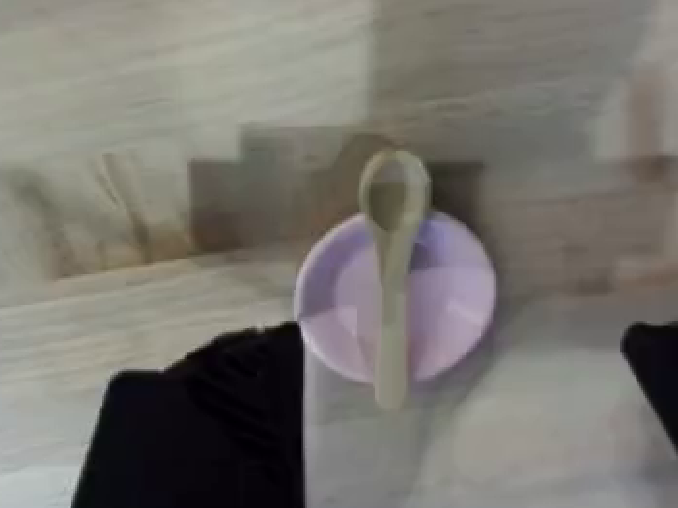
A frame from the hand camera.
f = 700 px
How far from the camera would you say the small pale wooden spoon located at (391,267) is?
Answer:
263 millimeters
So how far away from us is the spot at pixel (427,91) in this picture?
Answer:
252 millimeters
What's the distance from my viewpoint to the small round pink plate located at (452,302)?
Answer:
282 millimeters
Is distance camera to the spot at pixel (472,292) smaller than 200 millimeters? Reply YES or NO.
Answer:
NO
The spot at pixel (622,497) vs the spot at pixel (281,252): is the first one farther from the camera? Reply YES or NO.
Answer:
YES
